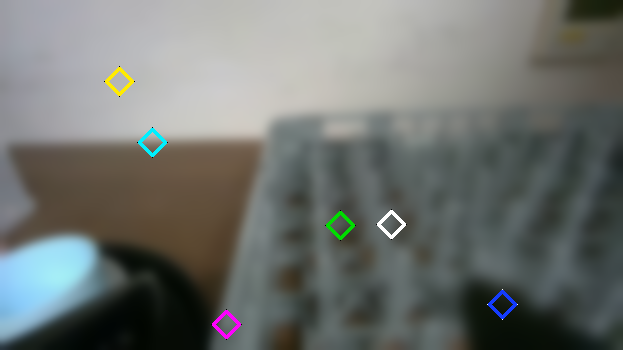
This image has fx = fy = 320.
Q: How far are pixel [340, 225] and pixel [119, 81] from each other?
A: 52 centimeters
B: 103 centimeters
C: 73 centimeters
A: A: 52 centimeters
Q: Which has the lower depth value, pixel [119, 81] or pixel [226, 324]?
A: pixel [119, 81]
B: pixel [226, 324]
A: B: pixel [226, 324]
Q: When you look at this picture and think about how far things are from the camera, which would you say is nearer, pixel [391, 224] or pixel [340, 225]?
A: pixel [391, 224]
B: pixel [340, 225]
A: A: pixel [391, 224]
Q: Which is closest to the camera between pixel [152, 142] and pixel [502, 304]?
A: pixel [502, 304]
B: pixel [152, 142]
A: A: pixel [502, 304]
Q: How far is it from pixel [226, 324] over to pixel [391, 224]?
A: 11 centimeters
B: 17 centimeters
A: B: 17 centimeters
